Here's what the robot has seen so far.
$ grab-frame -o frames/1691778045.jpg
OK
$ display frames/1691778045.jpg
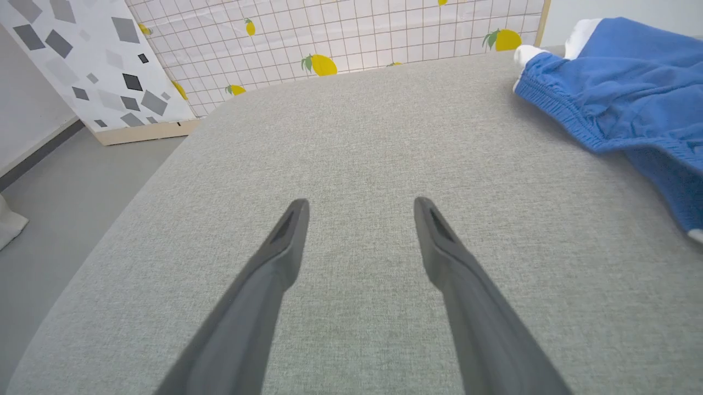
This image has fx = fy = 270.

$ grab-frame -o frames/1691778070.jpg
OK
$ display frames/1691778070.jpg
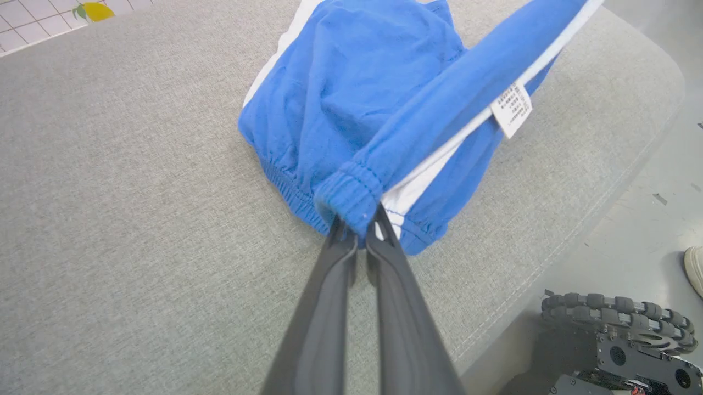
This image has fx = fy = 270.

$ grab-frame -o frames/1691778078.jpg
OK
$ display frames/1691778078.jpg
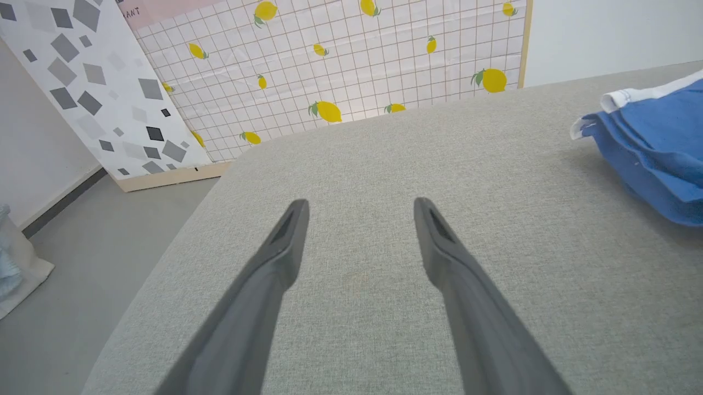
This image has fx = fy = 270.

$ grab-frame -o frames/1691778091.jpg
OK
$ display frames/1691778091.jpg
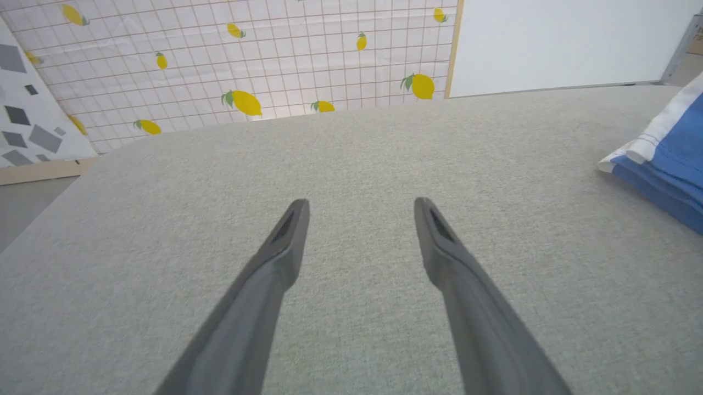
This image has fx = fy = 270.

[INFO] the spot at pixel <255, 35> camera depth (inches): 29.9
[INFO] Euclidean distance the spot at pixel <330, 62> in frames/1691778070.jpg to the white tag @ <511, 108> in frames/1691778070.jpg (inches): 6.0
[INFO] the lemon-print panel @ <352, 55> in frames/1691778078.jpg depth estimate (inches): 35.0
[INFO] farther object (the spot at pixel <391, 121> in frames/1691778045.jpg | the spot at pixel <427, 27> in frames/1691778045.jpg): spot at pixel <427, 27> in frames/1691778045.jpg
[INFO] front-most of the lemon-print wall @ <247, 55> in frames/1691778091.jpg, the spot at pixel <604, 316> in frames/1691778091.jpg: spot at pixel <604, 316> in frames/1691778091.jpg
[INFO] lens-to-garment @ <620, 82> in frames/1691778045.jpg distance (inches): 8.4
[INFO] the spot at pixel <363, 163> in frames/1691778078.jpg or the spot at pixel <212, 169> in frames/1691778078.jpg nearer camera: spot at pixel <363, 163> in frames/1691778078.jpg
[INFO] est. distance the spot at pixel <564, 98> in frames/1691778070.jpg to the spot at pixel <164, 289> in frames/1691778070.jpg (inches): 15.8
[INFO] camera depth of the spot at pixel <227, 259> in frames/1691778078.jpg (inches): 11.4
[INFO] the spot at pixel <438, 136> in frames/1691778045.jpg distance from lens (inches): 9.8
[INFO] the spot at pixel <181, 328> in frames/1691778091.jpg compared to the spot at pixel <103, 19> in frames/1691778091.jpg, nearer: spot at pixel <181, 328> in frames/1691778091.jpg
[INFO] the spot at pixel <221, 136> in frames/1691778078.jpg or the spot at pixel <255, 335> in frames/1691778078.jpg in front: spot at pixel <255, 335> in frames/1691778078.jpg
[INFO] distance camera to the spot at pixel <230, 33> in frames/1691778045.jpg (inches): 33.7
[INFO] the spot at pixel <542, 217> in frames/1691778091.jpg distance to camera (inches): 8.4
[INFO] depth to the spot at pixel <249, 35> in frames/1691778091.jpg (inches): 29.9
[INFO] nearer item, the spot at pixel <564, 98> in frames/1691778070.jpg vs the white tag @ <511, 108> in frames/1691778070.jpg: white tag @ <511, 108> in frames/1691778070.jpg
